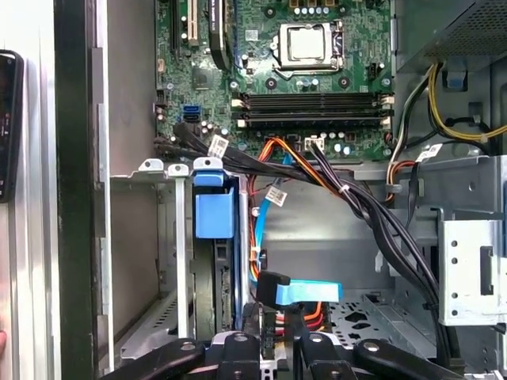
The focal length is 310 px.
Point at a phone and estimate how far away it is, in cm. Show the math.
Location: (8, 100)
Edges: (11, 51), (11, 199)
Apparent size = 199 - 51 = 148 px
True size: about 16.1 cm
Distance from the camera = focal length * true size / apparent size = 310 * 16.1 / 148 = 33.7 cm
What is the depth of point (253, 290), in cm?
21.1
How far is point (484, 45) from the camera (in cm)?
27.2
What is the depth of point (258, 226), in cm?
27.9
